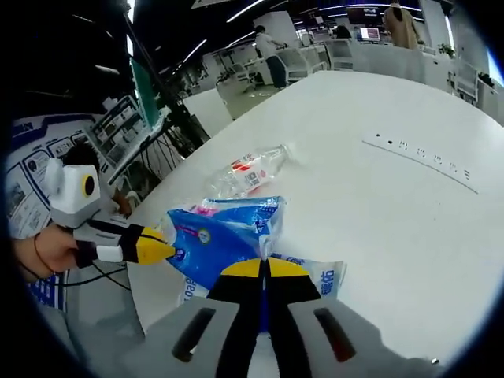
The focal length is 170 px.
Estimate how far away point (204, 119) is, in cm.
180.2
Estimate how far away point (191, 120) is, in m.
0.579
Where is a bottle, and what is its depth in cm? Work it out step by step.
Pixel: (254, 169)
Edge pixels: (240, 158), (257, 186)
Apparent span = sqrt((257 - 240)^2 + (186 - 158)^2) = 33 px
Actual span: about 5.5 cm
Distance = focal length * actual span / apparent span = 170 * 5.5 / 33 = 28.3 cm
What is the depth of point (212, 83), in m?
4.351
